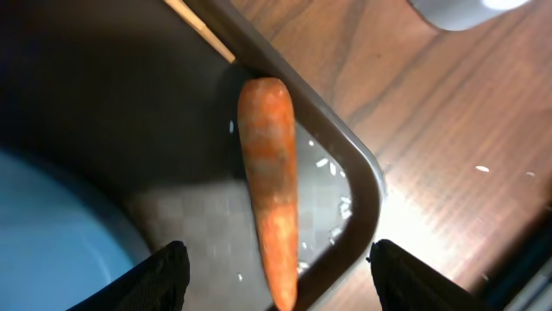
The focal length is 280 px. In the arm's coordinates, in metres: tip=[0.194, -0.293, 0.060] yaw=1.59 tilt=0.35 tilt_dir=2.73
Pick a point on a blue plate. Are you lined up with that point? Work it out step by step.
Blue plate: at (52, 242)
Spot straight below the gripper: (263, 213)
Error right in the picture ≈ -0.106 m
Error up in the picture ≈ -0.017 m
Picture right, in the arm's axes = (cos(yaw), sin(yaw)) = (cos(1.59), sin(1.59)) = (-0.019, 1.000)
Picture up, in the arm's axes = (-sin(yaw), cos(yaw)) = (-1.000, -0.019)
Move = error right × picture right + error up × picture up = -0.106 × (-0.019, 1.000) + (-0.017) × (-1.000, -0.019) = (0.019, -0.106) m
New position = tip + move = (0.194, -0.293) + (0.019, -0.106) = (0.213, -0.399) m
Length of the move = √(0.019² + (-0.106)²) = 0.108 m
Lined up (within 0.02 m)? 0.108 ≥ 0.02, so no
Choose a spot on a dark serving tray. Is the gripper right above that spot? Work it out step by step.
Dark serving tray: at (366, 176)
Spot straight below the gripper: (263, 213)
Error right in the picture ≈ 0.058 m
Error up in the picture ≈ 0.015 m
Picture right, in the arm's axes = (cos(yaw), sin(yaw)) = (cos(1.59), sin(1.59)) = (-0.019, 1.000)
Picture up, in the arm's axes = (-sin(yaw), cos(yaw)) = (-1.000, -0.019)
Move = error right × picture right + error up × picture up = 0.058 × (-0.019, 1.000) + 0.015 × (-1.000, -0.019) = (-0.016, 0.058) m
New position = tip + move = (0.194, -0.293) + (-0.016, 0.058) = (0.178, -0.235) m
Length of the move = √((-0.016)² + 0.058²) = 0.060 m
Lined up (within 0.02 m)? 0.060 ≥ 0.02, so no
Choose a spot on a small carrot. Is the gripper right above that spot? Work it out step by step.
Small carrot: at (269, 190)
Spot straight below the gripper: (263, 213)
Error right in the picture ≈ 0.003 m
Error up in the picture ≈ 0.012 m
Picture right, in the arm's axes = (cos(yaw), sin(yaw)) = (cos(1.59), sin(1.59)) = (-0.019, 1.000)
Picture up, in the arm's axes = (-sin(yaw), cos(yaw)) = (-1.000, -0.019)
Move = error right × picture right + error up × picture up = 0.003 × (-0.019, 1.000) + 0.012 × (-1.000, -0.019) = (-0.012, 0.003) m
New position = tip + move = (0.194, -0.293) + (-0.012, 0.003) = (0.182, -0.290) m
Length of the move = √((-0.012)² + 0.003²) = 0.012 m
Lined up (within 0.02 m)? 0.012 < 0.02, so yes
